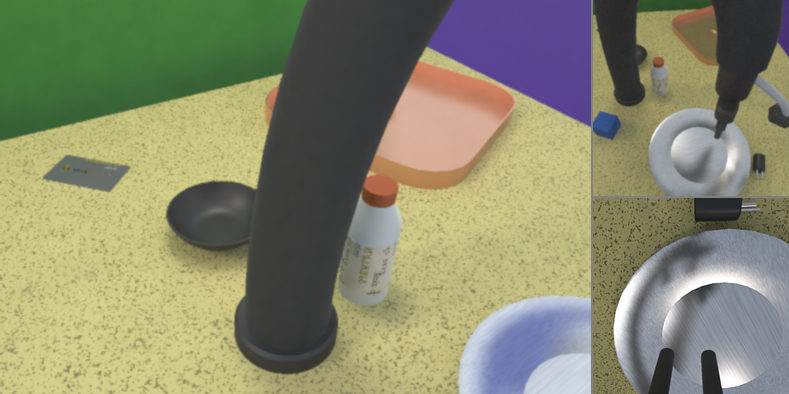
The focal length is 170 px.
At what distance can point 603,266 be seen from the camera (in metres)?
0.20

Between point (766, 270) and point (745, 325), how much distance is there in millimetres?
68

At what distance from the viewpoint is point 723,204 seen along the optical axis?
145 mm

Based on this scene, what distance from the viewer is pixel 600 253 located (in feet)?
0.62

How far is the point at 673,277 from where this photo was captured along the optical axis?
0.18 meters

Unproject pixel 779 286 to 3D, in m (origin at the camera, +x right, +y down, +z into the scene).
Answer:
(0.095, -0.011, 0.183)

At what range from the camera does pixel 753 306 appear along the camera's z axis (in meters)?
0.20

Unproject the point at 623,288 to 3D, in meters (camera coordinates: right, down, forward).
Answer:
(-0.079, -0.009, 0.201)

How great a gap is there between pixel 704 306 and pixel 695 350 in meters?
0.06

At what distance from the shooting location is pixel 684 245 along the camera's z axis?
167mm

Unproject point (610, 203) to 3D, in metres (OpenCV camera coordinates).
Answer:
(-0.082, -0.094, 0.175)

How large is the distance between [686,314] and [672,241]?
0.274ft

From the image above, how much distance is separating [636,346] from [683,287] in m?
0.09

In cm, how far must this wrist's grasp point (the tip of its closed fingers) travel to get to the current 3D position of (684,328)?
7.3

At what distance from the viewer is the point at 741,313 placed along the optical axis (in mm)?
200

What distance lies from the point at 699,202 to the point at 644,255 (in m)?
0.08

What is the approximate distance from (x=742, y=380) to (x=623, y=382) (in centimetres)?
16.4

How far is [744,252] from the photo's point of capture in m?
0.17

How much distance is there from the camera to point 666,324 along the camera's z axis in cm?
20.8
